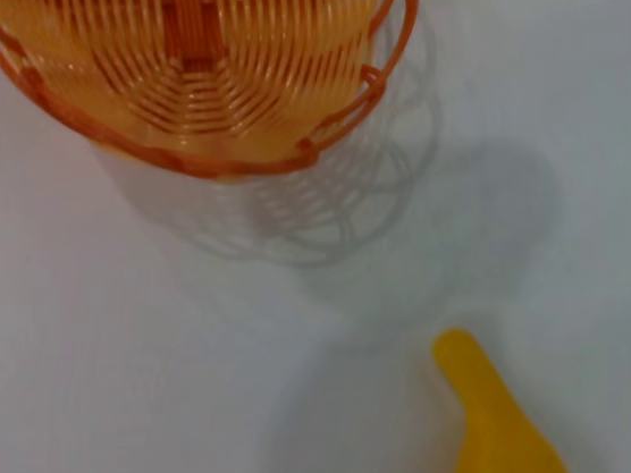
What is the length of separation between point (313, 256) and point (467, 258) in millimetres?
50

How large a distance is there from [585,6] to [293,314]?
15.8cm

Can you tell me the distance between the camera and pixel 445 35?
0.24 metres

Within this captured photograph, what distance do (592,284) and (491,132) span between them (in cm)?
6.1

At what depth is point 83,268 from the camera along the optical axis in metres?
0.20

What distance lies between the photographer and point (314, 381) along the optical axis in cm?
20.2

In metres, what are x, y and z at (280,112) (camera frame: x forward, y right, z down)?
(0.213, -0.011, -0.038)

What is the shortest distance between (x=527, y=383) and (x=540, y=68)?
0.11 meters

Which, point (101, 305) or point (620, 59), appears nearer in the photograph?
point (101, 305)

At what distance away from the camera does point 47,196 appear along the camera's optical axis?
20.4 cm

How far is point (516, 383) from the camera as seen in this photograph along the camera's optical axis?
0.21 meters

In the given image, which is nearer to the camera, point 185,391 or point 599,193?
point 185,391

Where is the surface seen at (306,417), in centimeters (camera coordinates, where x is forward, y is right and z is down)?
(19.9, -0.2, 5.3)

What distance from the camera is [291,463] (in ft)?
0.64

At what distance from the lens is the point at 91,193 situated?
20.6 centimetres

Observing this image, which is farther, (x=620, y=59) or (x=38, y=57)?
(x=620, y=59)

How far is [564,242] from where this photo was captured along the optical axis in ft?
0.75

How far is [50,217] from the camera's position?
0.664 ft

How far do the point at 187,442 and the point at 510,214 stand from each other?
12.4 cm

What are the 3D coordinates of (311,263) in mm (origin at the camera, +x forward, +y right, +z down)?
(211, -1, 8)

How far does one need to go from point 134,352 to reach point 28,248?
42mm
